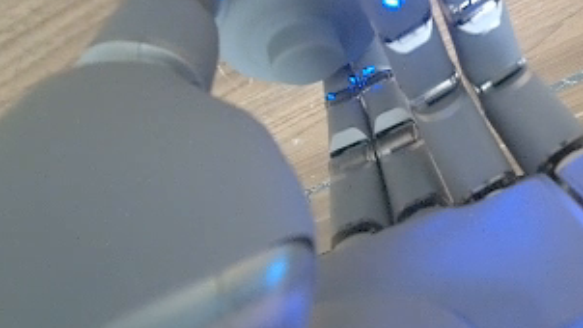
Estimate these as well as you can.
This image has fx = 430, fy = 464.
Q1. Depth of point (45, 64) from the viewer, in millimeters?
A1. The camera is 146 millimeters from point (45, 64).

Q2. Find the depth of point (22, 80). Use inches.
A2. The camera is 5.9 inches from point (22, 80).

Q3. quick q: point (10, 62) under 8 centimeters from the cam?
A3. No.

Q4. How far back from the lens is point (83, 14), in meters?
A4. The depth is 0.132 meters.

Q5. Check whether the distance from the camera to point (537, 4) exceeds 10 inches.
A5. No.

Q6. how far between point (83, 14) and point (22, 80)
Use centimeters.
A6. I'd say 3.2 centimeters.

